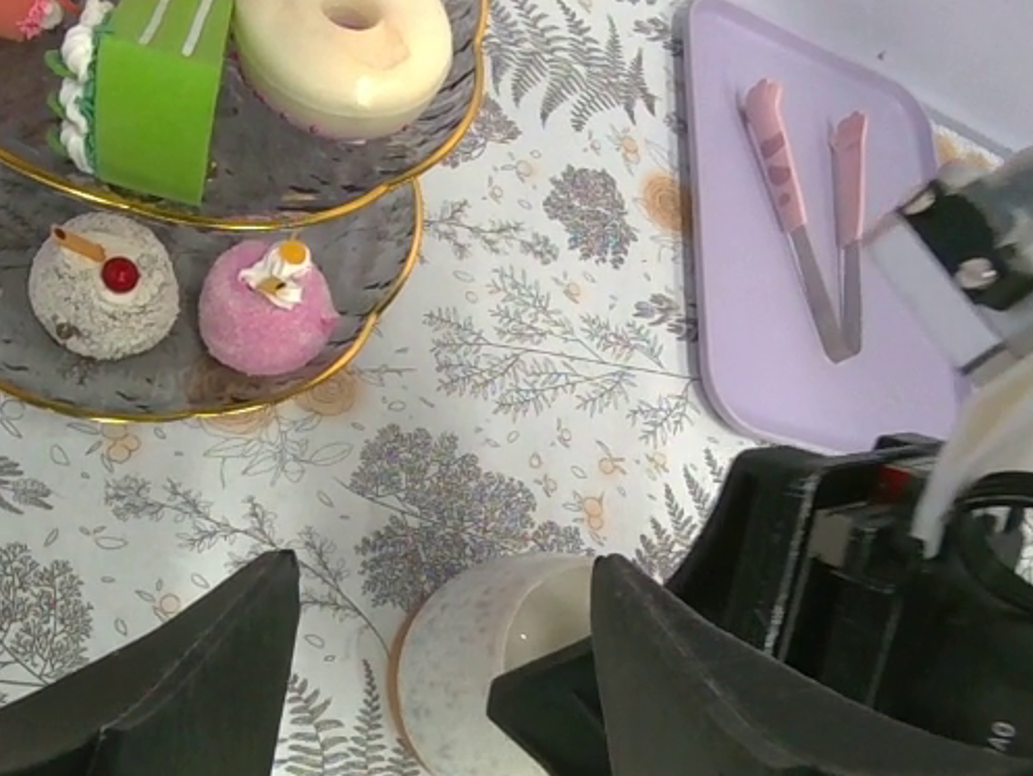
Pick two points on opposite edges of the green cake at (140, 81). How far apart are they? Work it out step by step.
Actual size ≈ 4.1 cm
Endpoints: (55, 68), (217, 93)
Apparent size = √((217 - 55)² + (93 - 68)²) = 164 px
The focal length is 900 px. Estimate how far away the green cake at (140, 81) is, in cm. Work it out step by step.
Distance from the camera = focal length · actual size / apparent size = 900 · 4.1 / 164 = 22.5 cm
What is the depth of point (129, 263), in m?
0.33
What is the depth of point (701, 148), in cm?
54.1
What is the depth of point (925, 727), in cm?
15.9
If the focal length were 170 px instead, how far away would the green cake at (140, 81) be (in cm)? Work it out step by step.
Distance from the camera = focal length · actual size / apparent size = 170 · 4.1 / 164 = 4.2 cm
